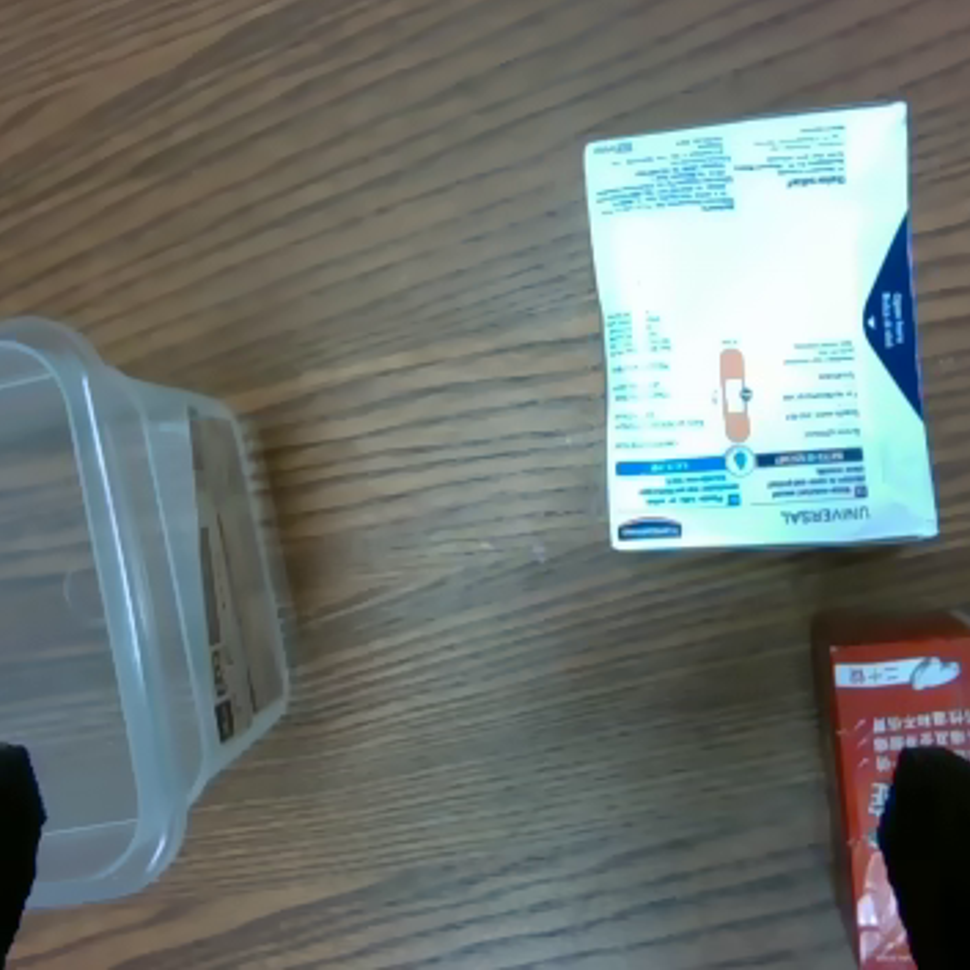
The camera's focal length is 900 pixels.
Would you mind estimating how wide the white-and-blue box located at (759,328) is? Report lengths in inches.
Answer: approximately 3.0 inches
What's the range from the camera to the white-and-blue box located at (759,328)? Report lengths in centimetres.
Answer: approximately 22.6 centimetres
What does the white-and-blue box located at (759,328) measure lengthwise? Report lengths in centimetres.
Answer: approximately 10.8 centimetres
